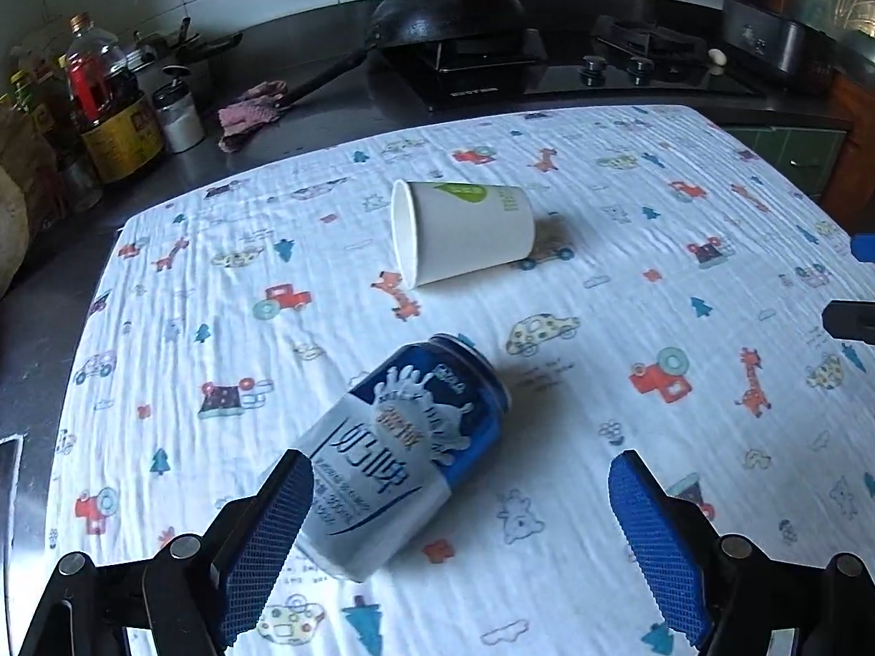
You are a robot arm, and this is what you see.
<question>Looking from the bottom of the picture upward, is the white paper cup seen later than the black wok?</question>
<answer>no</answer>
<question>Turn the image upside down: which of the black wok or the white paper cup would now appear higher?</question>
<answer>the white paper cup</answer>
